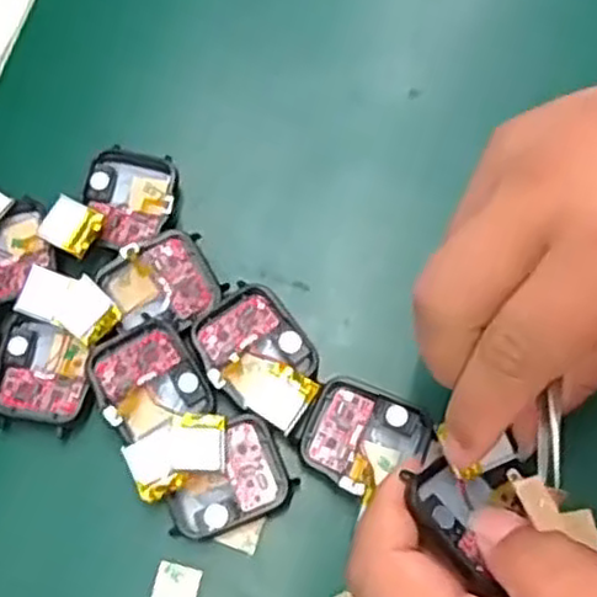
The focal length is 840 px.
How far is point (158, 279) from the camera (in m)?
0.316
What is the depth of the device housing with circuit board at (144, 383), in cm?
31.0
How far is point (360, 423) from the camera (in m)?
0.298
